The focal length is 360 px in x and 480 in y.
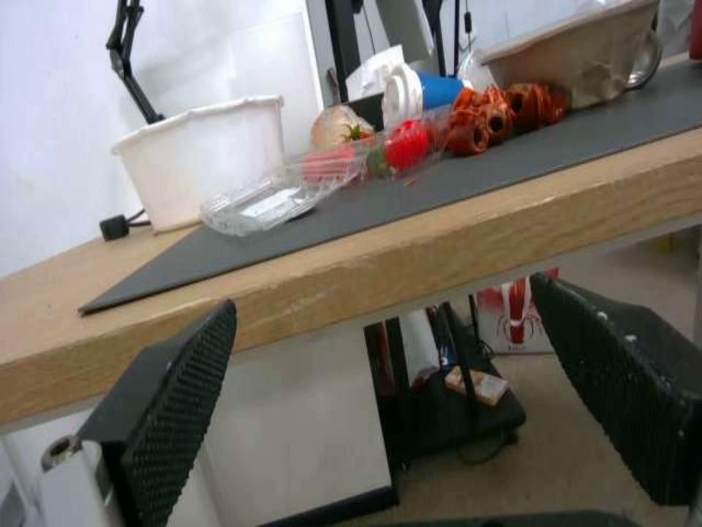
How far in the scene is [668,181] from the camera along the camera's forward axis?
15.1 cm

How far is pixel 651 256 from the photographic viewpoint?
178.2cm

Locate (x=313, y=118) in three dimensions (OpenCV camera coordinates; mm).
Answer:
(-84, -234, 731)

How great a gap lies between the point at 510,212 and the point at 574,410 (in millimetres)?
1187

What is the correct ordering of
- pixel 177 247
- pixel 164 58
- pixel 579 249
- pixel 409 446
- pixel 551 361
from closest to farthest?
1. pixel 579 249
2. pixel 177 247
3. pixel 164 58
4. pixel 409 446
5. pixel 551 361

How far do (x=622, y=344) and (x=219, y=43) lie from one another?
809mm

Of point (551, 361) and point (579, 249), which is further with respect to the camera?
point (551, 361)

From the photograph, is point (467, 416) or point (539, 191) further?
point (467, 416)

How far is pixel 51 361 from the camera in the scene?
0.515 feet

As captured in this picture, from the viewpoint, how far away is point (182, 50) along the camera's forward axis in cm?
72.0

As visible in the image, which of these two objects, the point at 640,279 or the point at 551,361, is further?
the point at 640,279

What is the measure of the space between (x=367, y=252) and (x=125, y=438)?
4.17 inches

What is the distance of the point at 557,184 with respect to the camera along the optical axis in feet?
0.541

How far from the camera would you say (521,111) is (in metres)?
0.314

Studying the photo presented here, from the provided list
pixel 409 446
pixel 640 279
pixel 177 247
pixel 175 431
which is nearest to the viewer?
pixel 175 431

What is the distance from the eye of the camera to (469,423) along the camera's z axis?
105.9cm

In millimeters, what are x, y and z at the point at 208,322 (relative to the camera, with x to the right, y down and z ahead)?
(-41, 11, 100)

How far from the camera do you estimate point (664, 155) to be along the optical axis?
160mm

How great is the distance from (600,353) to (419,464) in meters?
1.096

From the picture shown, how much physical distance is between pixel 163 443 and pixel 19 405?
139 millimetres

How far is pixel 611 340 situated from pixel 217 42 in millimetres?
808

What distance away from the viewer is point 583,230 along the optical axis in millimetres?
155

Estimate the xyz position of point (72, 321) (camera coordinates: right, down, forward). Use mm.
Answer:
(-151, 21, 188)
